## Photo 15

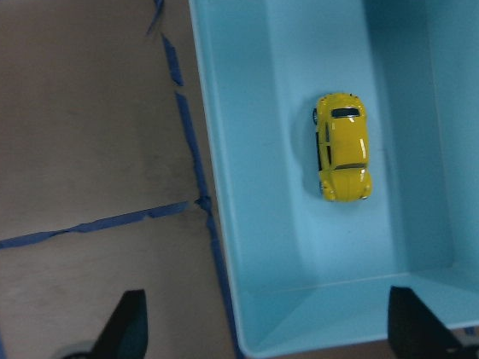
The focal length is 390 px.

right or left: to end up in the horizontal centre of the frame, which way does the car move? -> Left.
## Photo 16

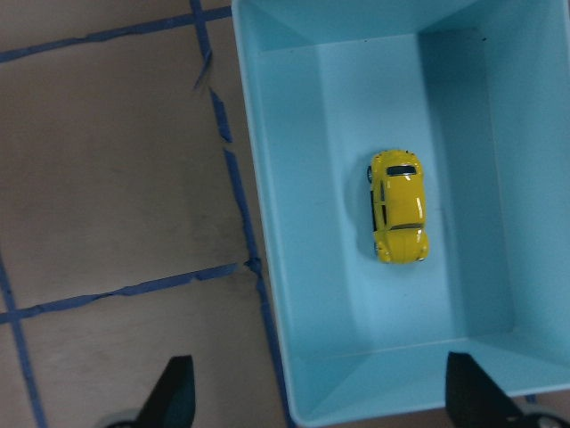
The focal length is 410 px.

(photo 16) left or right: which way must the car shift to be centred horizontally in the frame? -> Left.
